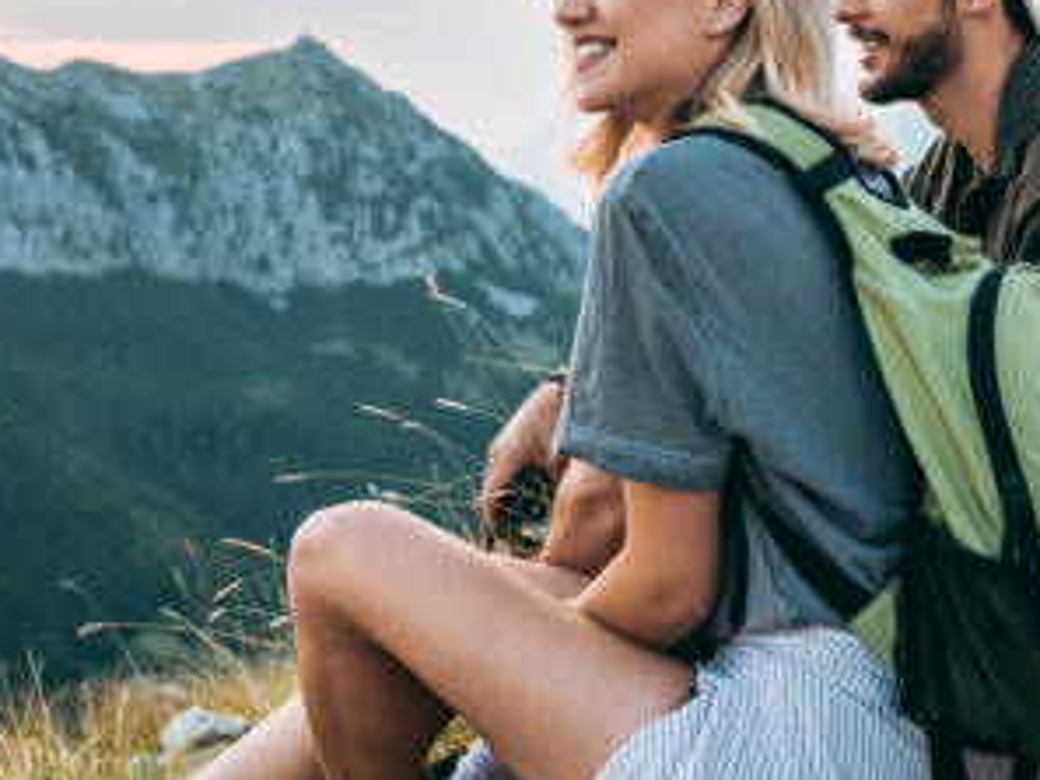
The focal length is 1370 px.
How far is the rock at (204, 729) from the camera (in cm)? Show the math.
Edge pixels: (160, 739), (250, 721)
Real span ≈ 35.8 cm
Span in the image = sqrt((250 - 160)^2 + (739 - 721)^2) = 92 px
Depth = focal length * real span / span in the image = 1370 * 35.8 / 92 = 533.1 cm
